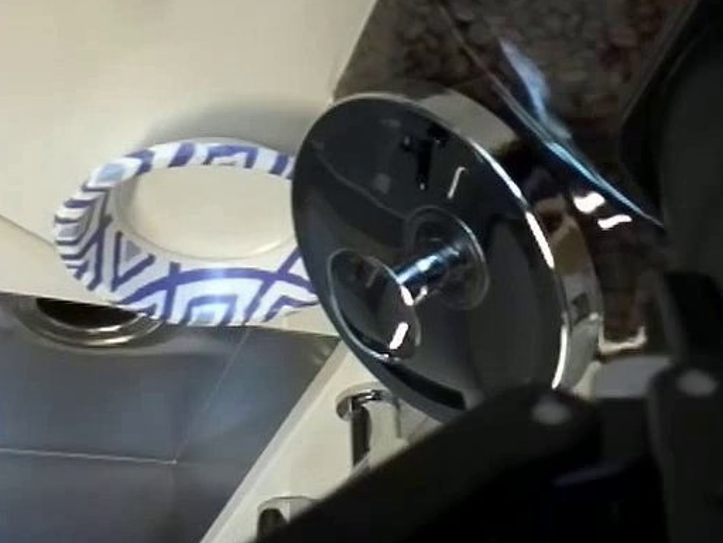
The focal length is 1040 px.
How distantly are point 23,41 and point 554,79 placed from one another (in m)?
0.258

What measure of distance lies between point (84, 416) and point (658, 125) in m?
1.113

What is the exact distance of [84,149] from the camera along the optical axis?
536mm

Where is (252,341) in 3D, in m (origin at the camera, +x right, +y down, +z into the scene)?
(-0.102, 0.067, 1.031)

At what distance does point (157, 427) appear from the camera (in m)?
1.244

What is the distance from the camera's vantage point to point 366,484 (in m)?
0.108

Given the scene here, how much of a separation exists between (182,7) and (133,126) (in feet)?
0.270

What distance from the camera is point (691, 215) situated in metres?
0.173

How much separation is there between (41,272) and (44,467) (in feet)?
2.314

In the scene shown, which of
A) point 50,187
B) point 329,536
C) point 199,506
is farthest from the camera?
point 199,506

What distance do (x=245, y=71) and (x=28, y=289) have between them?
22.2cm

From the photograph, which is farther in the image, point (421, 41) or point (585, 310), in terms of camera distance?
point (421, 41)

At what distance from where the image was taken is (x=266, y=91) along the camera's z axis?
0.505 m

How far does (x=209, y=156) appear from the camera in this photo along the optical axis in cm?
48.6

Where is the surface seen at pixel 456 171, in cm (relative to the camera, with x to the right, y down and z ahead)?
(3.0, -3.1, 32.5)

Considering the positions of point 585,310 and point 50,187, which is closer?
point 585,310

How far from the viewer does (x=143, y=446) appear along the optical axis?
1.285m

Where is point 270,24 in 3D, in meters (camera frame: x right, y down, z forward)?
(-0.039, -0.110, 0.470)

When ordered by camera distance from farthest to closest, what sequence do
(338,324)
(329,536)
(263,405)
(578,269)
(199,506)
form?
(199,506), (263,405), (338,324), (578,269), (329,536)

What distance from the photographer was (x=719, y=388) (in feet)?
0.402

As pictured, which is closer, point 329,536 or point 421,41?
point 329,536

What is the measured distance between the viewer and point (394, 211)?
14.21 inches

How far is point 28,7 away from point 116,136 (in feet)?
0.275
